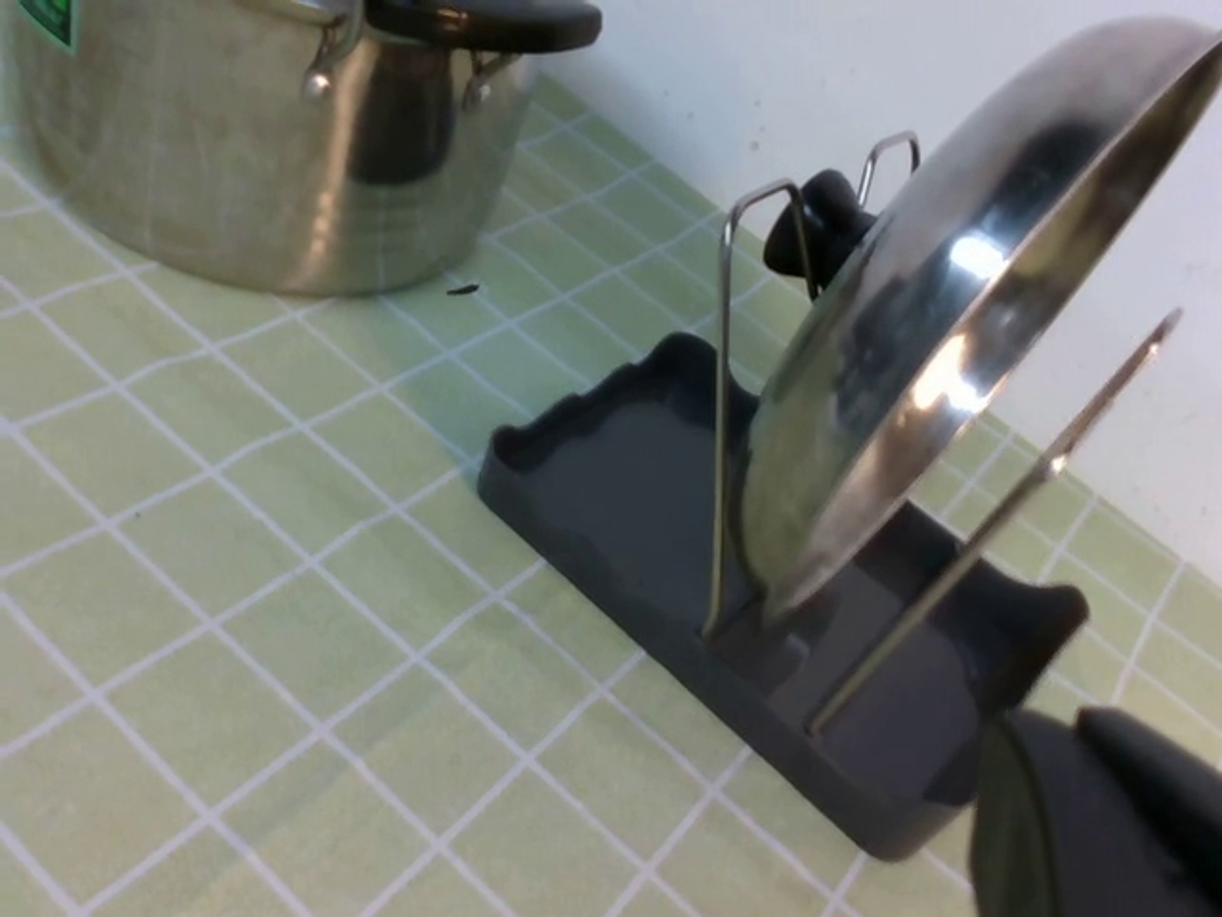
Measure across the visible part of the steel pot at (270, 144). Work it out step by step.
True size ≈ 18.4 cm
Opposite edges: (37, 147), (512, 147)
Size in pixels = 512 - 37 = 475 px
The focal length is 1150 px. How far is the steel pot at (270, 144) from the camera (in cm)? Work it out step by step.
Depth = focal length · true size / size in pixels = 1150 · 18.4 / 475 = 44.5 cm
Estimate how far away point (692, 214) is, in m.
0.63
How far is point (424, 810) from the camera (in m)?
0.34
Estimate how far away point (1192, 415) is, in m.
0.54
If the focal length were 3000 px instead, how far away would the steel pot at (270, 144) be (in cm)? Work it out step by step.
Depth = focal length · true size / size in pixels = 3000 · 18.4 / 475 = 116.2 cm
